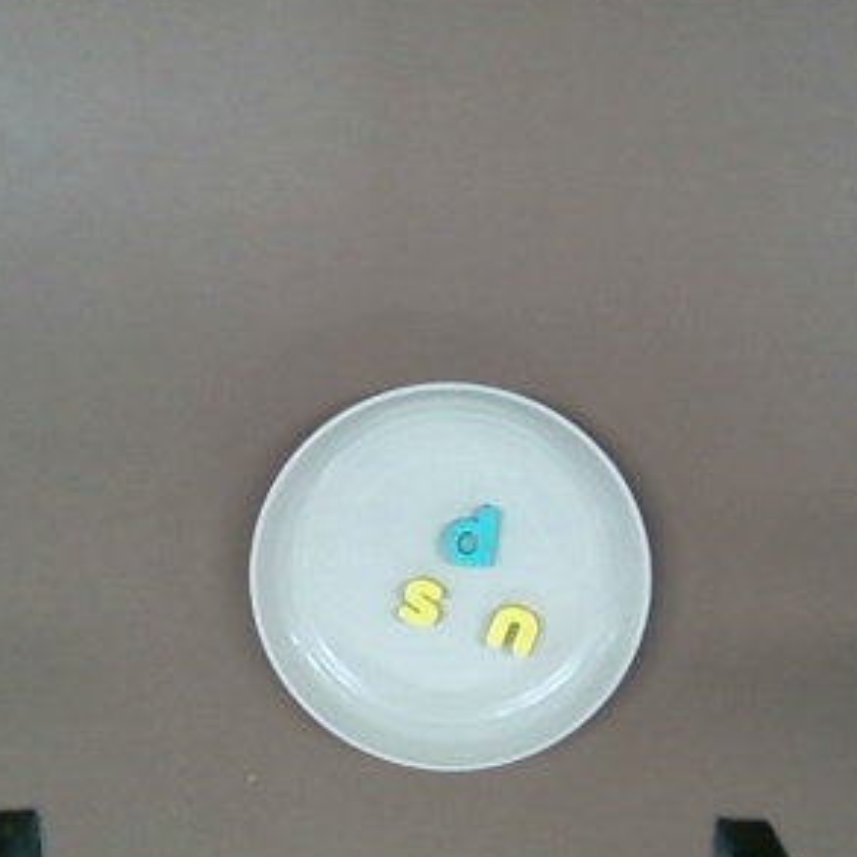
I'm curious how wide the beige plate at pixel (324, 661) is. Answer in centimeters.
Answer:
20.0 cm or so.
